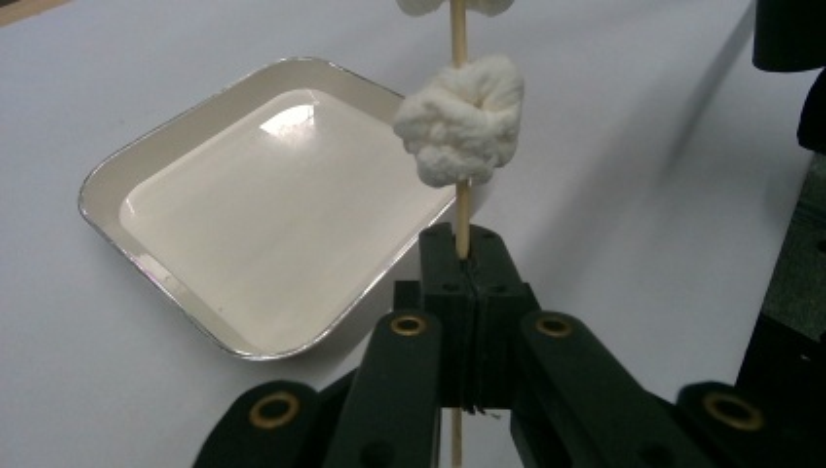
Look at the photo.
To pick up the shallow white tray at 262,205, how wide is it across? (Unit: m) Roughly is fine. 0.15 m
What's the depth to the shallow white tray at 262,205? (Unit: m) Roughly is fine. 0.21 m
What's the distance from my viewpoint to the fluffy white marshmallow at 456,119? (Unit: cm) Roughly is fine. 8 cm
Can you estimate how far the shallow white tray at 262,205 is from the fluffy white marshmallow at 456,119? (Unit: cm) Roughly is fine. 15 cm
